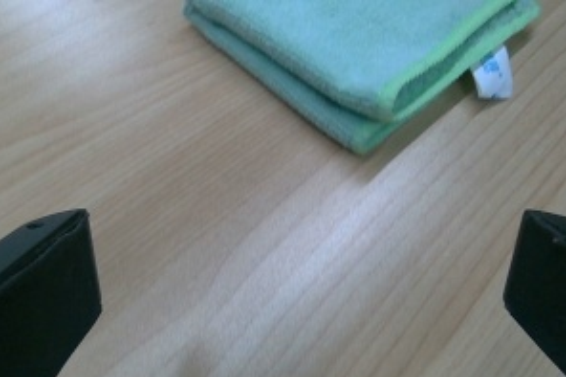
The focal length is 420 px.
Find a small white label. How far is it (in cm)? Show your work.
Pixel: (494, 69)
Endpoints: (488, 57), (496, 98)
Span in the image = sqrt((496 - 488)^2 + (98 - 57)^2) = 42 px
Physical span: about 1.8 cm
Distance = focal length * physical span / span in the image = 420 * 1.8 / 42 = 18.0 cm
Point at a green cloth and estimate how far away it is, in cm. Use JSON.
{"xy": [354, 58], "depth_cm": 16.6}
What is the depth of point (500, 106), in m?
0.18
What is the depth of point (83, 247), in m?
0.08
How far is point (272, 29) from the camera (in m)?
0.18
